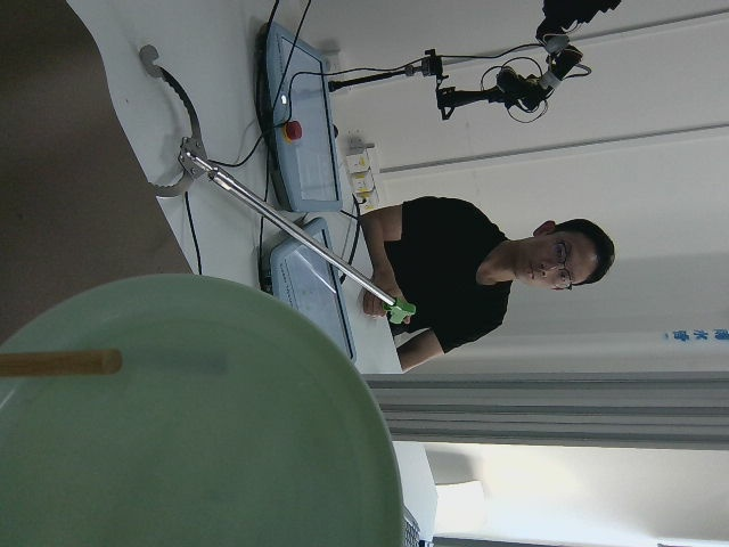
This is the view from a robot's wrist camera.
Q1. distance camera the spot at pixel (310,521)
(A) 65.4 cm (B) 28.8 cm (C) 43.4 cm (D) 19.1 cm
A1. (D) 19.1 cm

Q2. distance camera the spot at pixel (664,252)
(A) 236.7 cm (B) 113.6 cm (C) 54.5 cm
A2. (A) 236.7 cm

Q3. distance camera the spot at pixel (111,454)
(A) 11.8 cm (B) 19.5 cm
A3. (B) 19.5 cm

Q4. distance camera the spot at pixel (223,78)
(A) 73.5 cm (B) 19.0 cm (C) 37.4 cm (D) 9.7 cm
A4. (A) 73.5 cm

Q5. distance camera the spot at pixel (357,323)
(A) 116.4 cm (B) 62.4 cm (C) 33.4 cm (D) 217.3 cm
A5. (A) 116.4 cm

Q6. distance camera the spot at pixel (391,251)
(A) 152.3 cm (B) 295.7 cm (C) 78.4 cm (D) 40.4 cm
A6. (A) 152.3 cm

